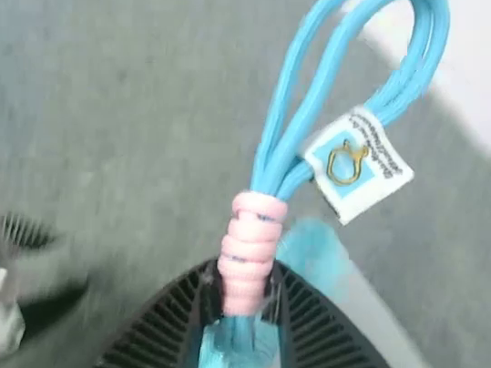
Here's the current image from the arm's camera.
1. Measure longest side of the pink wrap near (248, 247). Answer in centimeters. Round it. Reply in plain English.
Along its longest axis, the pink wrap near (248, 247) measures 4 cm.
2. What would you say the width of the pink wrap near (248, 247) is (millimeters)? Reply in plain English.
The estimated width of the pink wrap near (248, 247) is 17 mm.
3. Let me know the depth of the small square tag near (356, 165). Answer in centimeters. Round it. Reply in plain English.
The range from the camera to the small square tag near (356, 165) is 12 cm.
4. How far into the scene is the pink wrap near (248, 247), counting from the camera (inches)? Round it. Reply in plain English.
Looking through the camera, the pink wrap near (248, 247) is about 5 in away.
